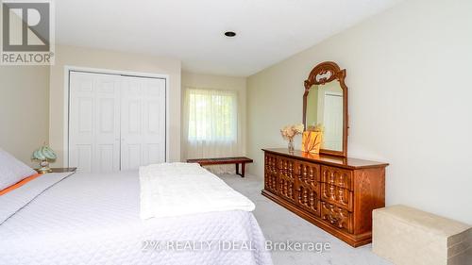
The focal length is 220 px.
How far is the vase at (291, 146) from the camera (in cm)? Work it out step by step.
Edges: (290, 138), (291, 153)
True span ≈ 23.8 cm
Span in the image = sqrt((291 - 290)^2 + (153 - 138)^2) = 15 px
Distance from the camera = focal length * true span / span in the image = 220 * 23.8 / 15 = 349.1 cm
